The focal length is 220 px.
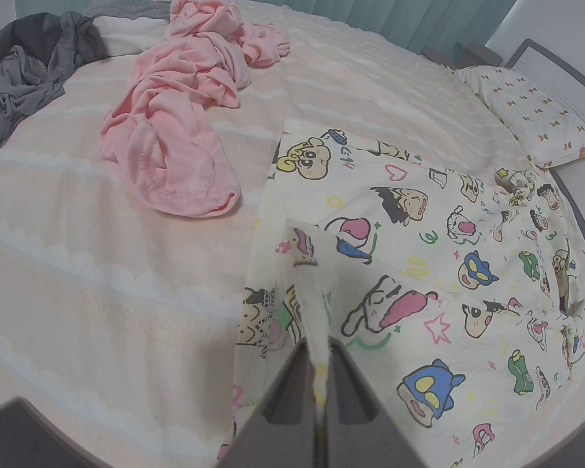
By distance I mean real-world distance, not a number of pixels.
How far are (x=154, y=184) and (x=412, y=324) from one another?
0.631ft

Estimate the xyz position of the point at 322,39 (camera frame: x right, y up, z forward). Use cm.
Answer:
(6.2, 49.5, 42.9)

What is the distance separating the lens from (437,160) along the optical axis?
23.7cm

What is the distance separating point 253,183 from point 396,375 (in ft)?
0.523

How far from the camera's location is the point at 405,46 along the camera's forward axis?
939mm

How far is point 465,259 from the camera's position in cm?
16.1

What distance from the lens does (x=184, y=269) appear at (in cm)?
12.5

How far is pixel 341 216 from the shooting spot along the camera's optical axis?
5.86 inches

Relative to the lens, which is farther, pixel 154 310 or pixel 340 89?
pixel 340 89

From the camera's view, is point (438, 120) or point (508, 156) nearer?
point (438, 120)

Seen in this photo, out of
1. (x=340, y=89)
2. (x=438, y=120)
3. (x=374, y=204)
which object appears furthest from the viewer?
(x=438, y=120)

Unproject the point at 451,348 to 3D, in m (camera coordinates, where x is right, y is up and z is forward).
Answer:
(0.105, -0.079, 0.112)

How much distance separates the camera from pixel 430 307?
0.409ft

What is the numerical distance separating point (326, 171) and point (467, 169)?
251 millimetres

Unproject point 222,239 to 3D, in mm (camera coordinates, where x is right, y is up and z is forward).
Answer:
(-45, -4, 138)

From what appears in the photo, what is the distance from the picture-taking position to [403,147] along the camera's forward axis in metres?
0.228

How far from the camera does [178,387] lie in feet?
0.305

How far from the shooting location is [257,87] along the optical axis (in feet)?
0.769

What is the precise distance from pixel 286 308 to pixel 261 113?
0.193 m

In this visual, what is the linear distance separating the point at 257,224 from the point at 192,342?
0.079 metres

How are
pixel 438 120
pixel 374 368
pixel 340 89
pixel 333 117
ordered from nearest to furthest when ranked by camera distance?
pixel 374 368 < pixel 333 117 < pixel 340 89 < pixel 438 120

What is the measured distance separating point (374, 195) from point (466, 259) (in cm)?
11.0

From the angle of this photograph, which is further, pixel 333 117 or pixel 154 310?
pixel 333 117
